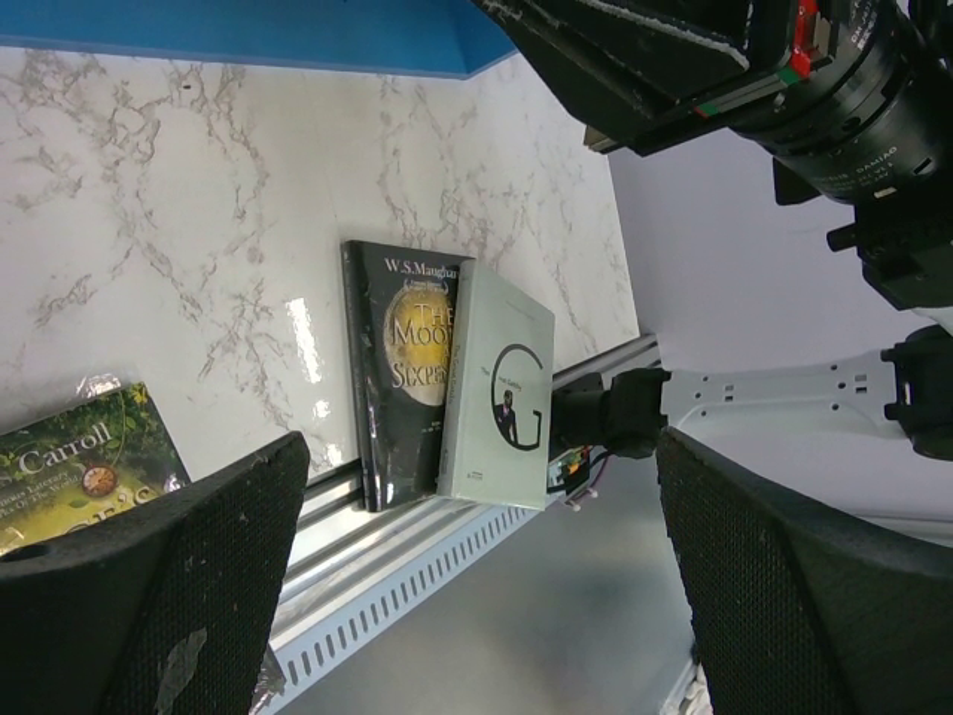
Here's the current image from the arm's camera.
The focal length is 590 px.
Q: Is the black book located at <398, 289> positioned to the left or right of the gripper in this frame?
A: left
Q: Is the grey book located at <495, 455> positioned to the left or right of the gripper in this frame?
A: right
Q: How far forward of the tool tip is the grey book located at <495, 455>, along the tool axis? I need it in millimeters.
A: 194
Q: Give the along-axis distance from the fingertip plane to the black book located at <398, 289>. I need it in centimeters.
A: 27.9
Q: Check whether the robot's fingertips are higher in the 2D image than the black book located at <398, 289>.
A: no
